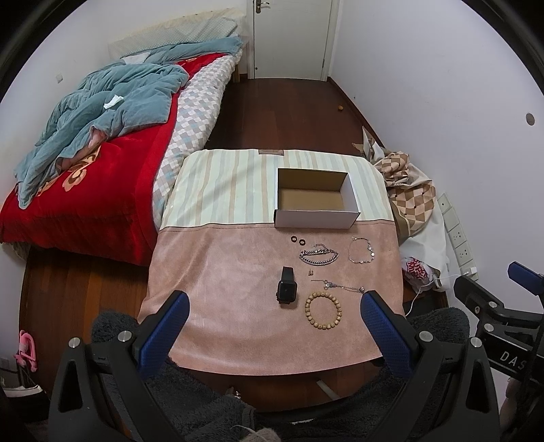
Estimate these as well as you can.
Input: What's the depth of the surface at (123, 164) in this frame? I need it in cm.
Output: 48.4 cm
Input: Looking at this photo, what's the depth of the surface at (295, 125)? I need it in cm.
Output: 142.1 cm
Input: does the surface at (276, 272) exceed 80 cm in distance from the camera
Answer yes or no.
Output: No
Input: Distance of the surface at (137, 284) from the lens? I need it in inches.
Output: 31.0 in
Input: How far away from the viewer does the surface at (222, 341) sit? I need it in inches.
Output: 13.3 in
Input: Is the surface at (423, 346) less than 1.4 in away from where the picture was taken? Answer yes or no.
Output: No
